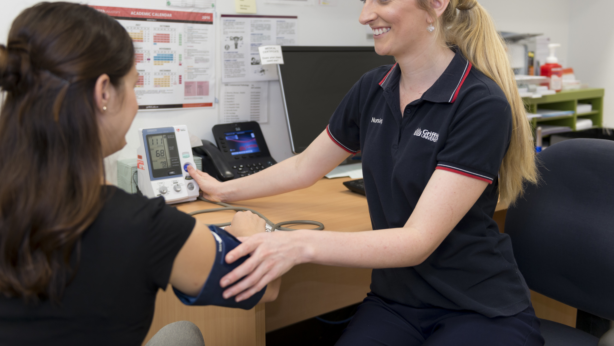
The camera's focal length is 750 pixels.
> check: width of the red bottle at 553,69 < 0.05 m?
no
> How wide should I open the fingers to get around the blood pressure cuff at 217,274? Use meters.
0.13
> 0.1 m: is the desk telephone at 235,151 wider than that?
yes
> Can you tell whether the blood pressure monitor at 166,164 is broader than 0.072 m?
yes
